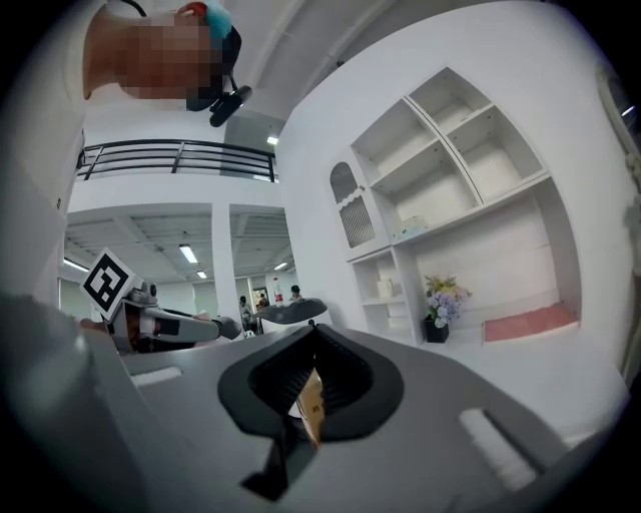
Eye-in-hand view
real distance pixel (269, 286) to pixel (414, 202): 4.87 m
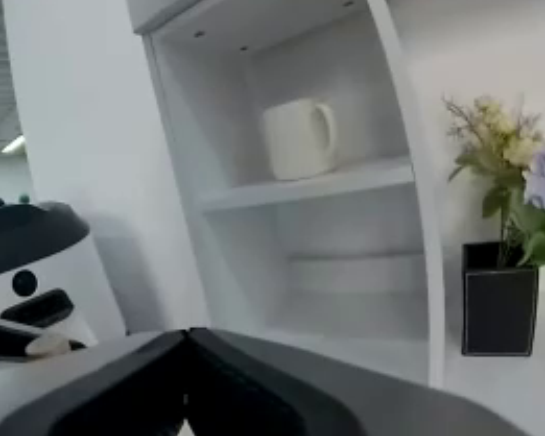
real distance pixel (353, 149) to pixel (72, 318): 0.67 m
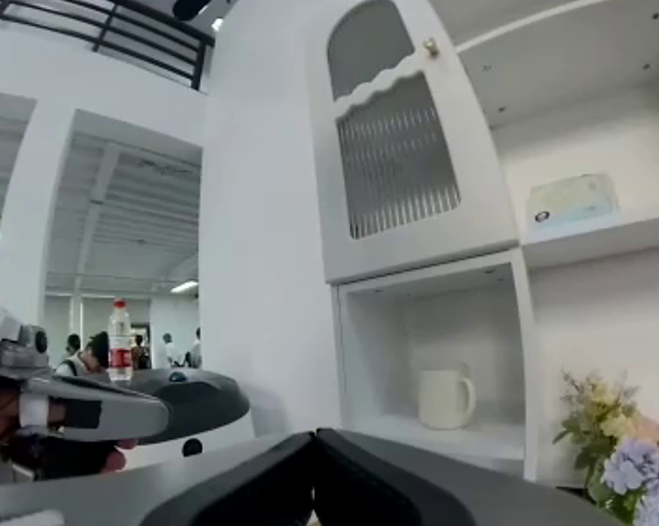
real distance pixel (109, 133) to pixel (117, 287): 4.40 m
